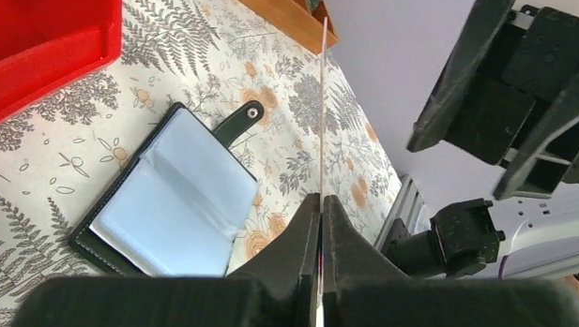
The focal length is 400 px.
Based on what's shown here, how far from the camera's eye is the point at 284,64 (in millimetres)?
570

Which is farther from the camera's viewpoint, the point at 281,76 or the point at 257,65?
the point at 281,76

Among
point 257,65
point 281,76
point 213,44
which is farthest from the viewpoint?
point 281,76

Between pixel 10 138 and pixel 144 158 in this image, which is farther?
pixel 144 158

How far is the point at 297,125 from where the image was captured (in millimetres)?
521

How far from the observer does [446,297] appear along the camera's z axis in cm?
3.2

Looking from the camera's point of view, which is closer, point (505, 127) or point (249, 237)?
point (505, 127)

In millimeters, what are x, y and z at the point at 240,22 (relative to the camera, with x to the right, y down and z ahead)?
(-61, -179, 511)

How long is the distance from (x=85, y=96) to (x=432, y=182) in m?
0.73

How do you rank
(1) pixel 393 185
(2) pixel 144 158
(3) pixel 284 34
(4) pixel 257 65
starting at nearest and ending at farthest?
(2) pixel 144 158 < (4) pixel 257 65 < (3) pixel 284 34 < (1) pixel 393 185

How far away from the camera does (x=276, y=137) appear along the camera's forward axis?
0.46 metres

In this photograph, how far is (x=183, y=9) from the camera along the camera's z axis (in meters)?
0.42

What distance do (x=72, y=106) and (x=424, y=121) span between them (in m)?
0.22

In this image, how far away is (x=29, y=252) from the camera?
21.5 cm

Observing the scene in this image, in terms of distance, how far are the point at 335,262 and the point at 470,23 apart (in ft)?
0.69

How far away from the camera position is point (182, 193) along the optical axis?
11.50 inches

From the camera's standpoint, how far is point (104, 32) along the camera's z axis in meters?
0.25

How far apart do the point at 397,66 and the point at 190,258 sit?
64.2 cm

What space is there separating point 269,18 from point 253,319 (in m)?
0.58

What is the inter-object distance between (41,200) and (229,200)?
129 mm

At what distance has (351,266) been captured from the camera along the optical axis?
0.08m

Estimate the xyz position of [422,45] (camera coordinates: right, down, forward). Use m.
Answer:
(0.262, -0.232, 0.761)

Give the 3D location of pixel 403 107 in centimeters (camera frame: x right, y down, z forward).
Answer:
(23.5, -11.7, 81.2)
